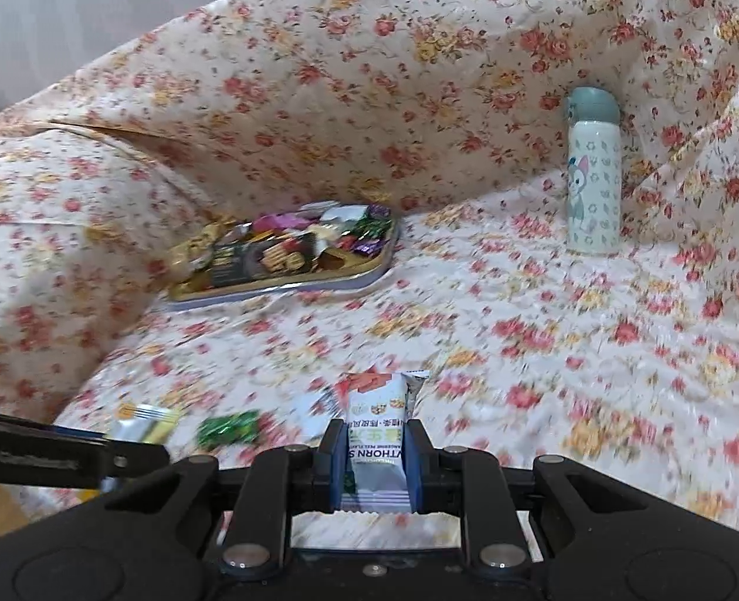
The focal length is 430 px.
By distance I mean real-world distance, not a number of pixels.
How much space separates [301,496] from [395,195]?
567 millimetres

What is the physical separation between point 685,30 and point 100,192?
0.77m

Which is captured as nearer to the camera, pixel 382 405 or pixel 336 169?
pixel 382 405

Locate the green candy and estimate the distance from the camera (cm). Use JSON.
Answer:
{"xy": [230, 429], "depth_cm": 33.2}

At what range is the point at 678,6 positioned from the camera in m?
0.30

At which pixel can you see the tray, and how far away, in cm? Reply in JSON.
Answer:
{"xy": [368, 276], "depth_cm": 47.6}

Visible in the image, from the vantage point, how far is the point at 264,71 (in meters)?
0.50

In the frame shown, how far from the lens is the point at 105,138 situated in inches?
22.66

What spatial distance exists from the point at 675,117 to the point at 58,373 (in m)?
0.80

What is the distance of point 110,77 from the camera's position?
550mm

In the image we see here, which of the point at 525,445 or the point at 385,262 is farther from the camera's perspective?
the point at 385,262

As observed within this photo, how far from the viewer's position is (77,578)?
1.61 inches

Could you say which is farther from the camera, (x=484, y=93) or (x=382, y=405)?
(x=484, y=93)

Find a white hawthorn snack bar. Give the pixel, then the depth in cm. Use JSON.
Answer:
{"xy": [376, 426], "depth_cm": 14.0}

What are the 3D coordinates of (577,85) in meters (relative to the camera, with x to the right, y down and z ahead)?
(0.242, -0.255, 0.430)

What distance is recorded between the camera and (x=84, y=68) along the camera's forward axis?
56.5 cm

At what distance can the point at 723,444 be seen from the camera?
21.3 cm

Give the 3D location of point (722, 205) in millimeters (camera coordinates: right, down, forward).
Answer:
(347, -100, 322)

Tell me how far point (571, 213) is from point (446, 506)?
1.486 ft

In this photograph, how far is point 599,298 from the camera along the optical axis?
1.252ft
